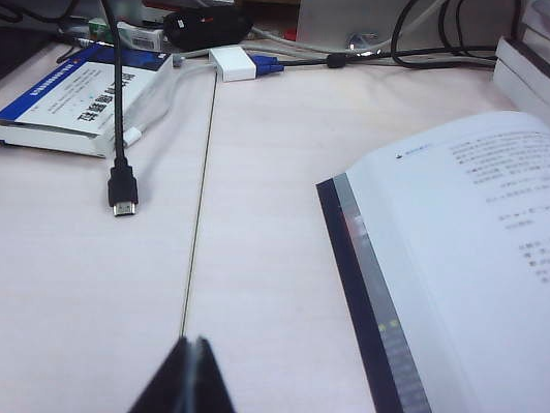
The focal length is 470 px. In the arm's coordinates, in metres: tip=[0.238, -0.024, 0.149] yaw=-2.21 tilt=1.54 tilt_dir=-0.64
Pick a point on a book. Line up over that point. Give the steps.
Book: at (467, 228)
Spot straight below the gripper: below the image
Error right in the image ≈ 0.140 m
Error up in the image ≈ 0.150 m
Image right, in the arm's axes = (cos(yaw), sin(yaw)) = (cos(-2.21), sin(-2.21)) = (-0.597, -0.803)
Image up, in the arm's axes = (-sin(yaw), cos(yaw)) = (0.803, -0.597)
Move = error right × image right + error up × image up = 0.140 × (-0.597, -0.803) + 0.150 × (0.803, -0.597) = (0.037, -0.202) m
New position = tip + move = (0.238, -0.024) + (0.037, -0.202) = (0.275, -0.226) m
Distance to move = √(0.037² + (-0.202)²) = 0.205 m
Lined up already (within 0.02 m)? 0.205 ≥ 0.02, so no
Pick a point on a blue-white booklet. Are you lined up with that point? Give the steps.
Blue-white booklet: at (86, 102)
Spot straight below the gripper: below the image
Error right in the image ≈ -0.121 m
Error up in the image ≈ 0.312 m
Image right, in the arm's axes = (cos(yaw), sin(yaw)) = (cos(-2.21), sin(-2.21)) = (-0.597, -0.803)
Image up, in the arm's axes = (-sin(yaw), cos(yaw)) = (0.803, -0.597)
Move = error right × image right + error up × image up = -0.121 × (-0.597, -0.803) + 0.312 × (0.803, -0.597) = (0.323, -0.089) m
New position = tip + move = (0.238, -0.024) + (0.323, -0.089) = (0.561, -0.113) m
Distance to move = √(0.323² + (-0.089)²) = 0.335 m
Lined up (within 0.02 m)? 0.335 ≥ 0.02, so no
